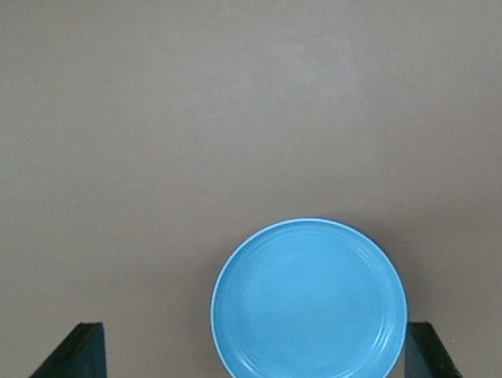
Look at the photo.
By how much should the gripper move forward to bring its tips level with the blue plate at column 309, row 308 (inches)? 14 inches
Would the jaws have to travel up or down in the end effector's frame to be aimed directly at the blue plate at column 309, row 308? down
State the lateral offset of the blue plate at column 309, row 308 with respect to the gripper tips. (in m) 0.03 meters right
